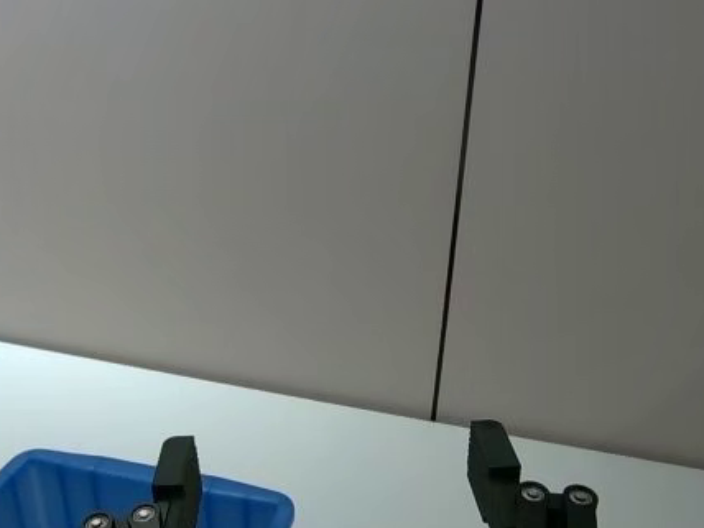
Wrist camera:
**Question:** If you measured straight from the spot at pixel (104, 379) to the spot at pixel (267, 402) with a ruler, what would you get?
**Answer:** 0.160 meters

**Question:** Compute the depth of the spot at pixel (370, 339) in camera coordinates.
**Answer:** 0.568 meters

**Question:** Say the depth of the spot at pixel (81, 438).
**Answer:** 0.517 meters

